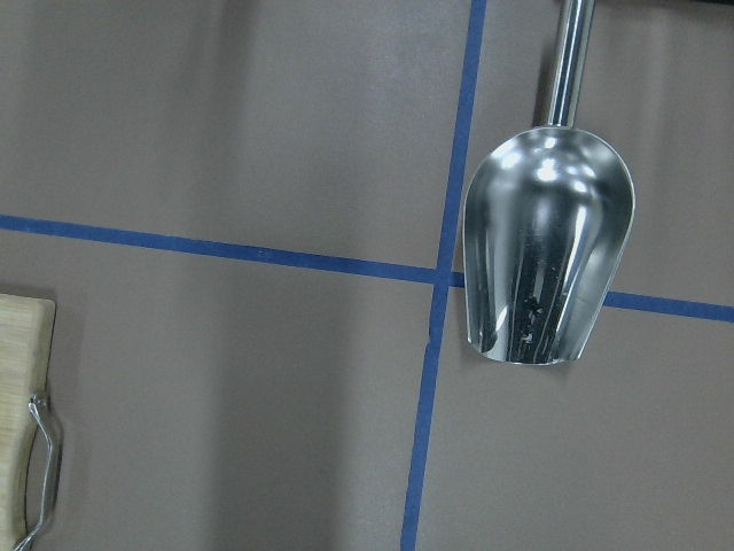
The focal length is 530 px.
In this picture, how far from the camera is pixel (388, 41)? Tell me briefly. Close to 359 mm.
Find the depth of pixel (672, 130). Tell me briefly. About 348 mm from the camera.
Depth estimate for pixel (493, 397), please. Tell me briefly. 352 mm or so.
Guess how far pixel (595, 456) is from the lens. Answer in a sentence. The camera is 348 mm from pixel (595, 456).
I want to know how far pixel (493, 397) is from pixel (395, 513). Answer in a sentence. That's roughly 101 mm.
What's the depth of pixel (112, 346) in this frame? Tell me briefly. Somewhere near 364 mm.
